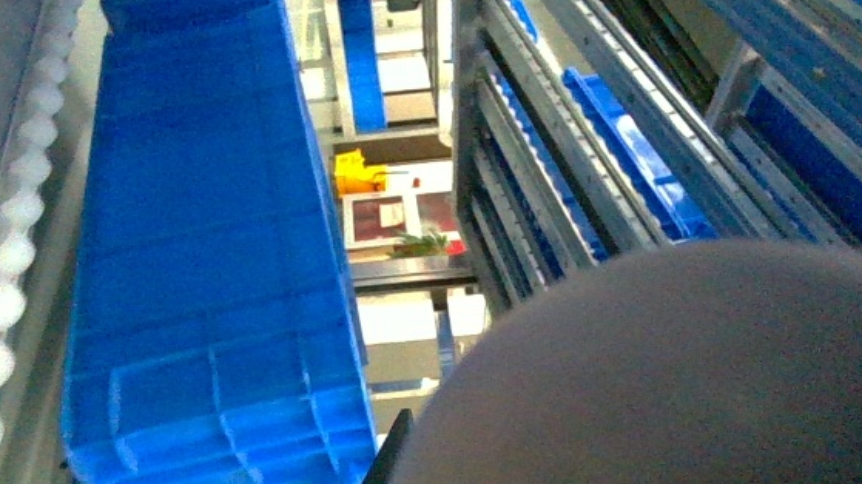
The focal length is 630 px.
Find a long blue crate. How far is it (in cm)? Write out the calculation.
Pixel: (218, 284)
Opposite edges: (79, 252), (333, 212)
Apparent size = √((333 - 79)² + (252 - 212)²) = 257 px
Real size ≈ 16.3 cm
Distance from the camera = focal length × real size / apparent size = 630 × 16.3 / 257 = 40.0 cm
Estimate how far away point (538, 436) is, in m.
0.071
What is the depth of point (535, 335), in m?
0.080
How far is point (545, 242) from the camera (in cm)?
126.0
